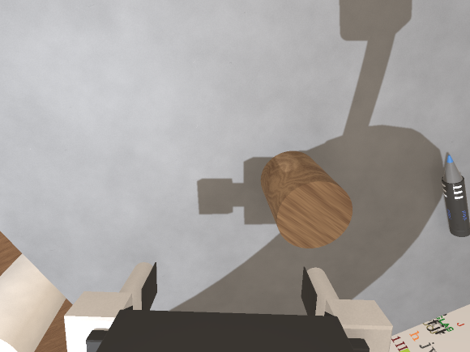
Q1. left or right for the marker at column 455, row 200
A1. Going by the photo, right.

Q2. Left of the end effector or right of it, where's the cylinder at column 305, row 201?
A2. The cylinder at column 305, row 201? right.

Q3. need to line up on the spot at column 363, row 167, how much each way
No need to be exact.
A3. Move 131 millimetres to the right and 46 millimetres up.

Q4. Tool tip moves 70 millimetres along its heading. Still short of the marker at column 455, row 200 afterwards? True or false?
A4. true

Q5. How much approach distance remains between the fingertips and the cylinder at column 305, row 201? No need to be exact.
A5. Roughly 38 millimetres ahead of the tips.

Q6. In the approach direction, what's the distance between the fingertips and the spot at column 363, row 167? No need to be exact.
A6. 113 millimetres ahead.

